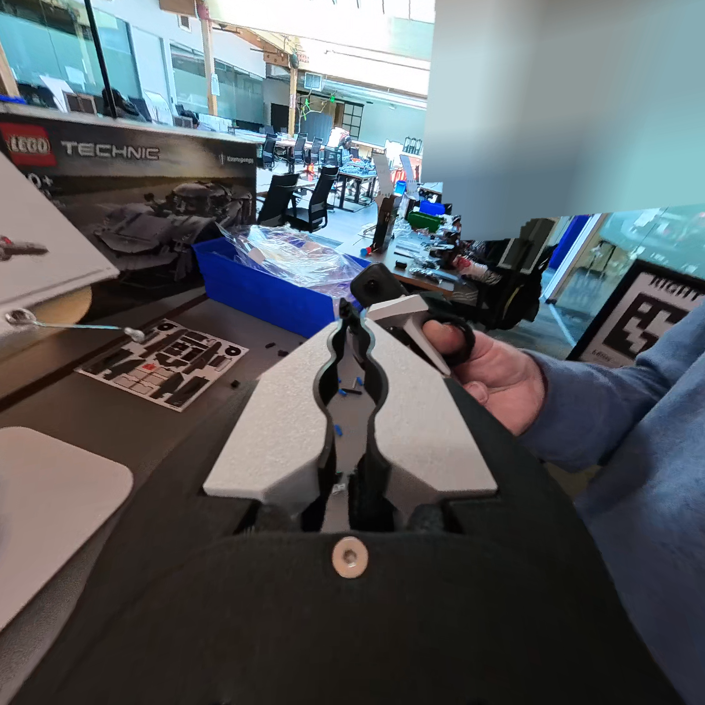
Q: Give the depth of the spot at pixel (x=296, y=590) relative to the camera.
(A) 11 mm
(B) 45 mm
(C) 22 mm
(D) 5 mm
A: B
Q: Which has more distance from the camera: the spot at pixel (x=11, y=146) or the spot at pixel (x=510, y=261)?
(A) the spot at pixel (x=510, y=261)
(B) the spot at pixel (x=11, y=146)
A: A
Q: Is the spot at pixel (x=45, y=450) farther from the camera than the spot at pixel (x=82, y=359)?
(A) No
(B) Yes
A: A
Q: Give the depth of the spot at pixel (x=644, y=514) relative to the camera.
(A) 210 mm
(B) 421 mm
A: A
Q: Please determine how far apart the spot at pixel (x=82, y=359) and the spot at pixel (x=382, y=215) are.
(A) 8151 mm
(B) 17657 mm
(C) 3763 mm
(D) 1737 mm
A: D
